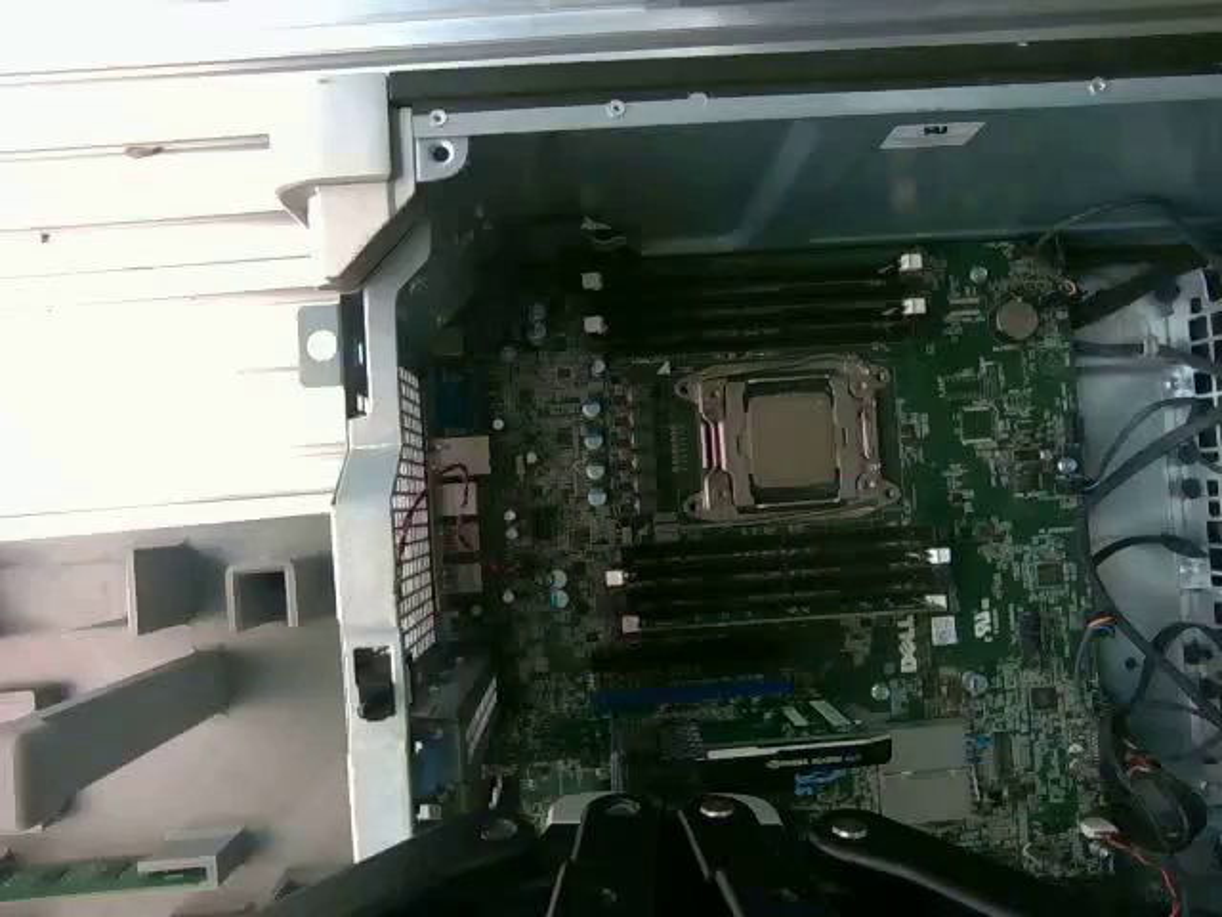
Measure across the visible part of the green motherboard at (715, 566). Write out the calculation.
Physical span ~ 29.7 cm
Endpoints: (449, 573), (1077, 557)
Span in pixels = sqrt((1077 - 449)**2 + (573 - 557)**2) = 628 px
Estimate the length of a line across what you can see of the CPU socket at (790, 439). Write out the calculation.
Physical span ~ 8.3 cm
Endpoints: (701, 445), (876, 434)
Span in pixels = sqrt((876 - 701)**2 + (445 - 434)**2) = 175 px
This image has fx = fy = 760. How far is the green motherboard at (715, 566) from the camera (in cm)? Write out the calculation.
Depth = focal length * physical span / span in pixels = 760 * 29.7 / 628 = 35.9 cm
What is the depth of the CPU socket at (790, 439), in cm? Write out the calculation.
Depth = focal length * physical span / span in pixels = 760 * 8.3 / 175 = 36.0 cm
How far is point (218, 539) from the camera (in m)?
0.366
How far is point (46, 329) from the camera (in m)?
0.374
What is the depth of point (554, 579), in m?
0.345
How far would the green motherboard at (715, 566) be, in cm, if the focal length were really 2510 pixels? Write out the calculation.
Depth = focal length * physical span / span in pixels = 2510 * 29.7 / 628 = 118.7 cm
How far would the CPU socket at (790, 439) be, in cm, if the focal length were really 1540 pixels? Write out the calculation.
Depth = focal length * physical span / span in pixels = 1540 * 8.3 / 175 = 73.0 cm
